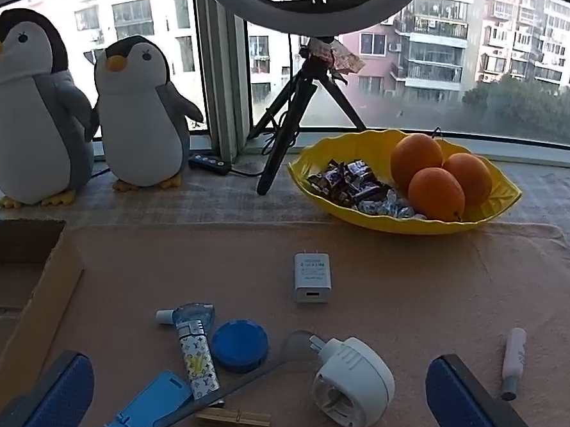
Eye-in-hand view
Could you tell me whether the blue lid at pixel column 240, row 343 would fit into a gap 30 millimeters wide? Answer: No
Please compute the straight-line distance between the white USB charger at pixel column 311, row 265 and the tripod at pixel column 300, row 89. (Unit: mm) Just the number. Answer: 229
